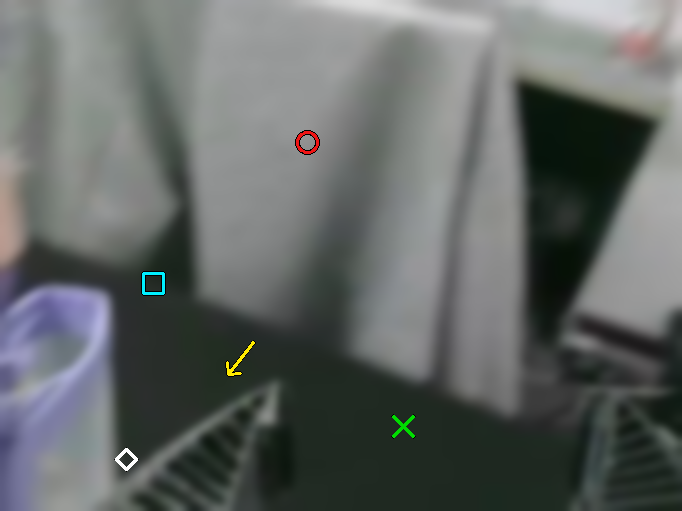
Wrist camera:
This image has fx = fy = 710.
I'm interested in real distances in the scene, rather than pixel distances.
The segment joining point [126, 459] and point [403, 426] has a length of 19.0 cm.
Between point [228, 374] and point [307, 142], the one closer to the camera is point [228, 374].
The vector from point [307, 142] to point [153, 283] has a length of 18.3 cm.
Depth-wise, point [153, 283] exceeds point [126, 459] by 15.5 cm.
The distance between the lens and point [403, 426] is 51.0 cm.
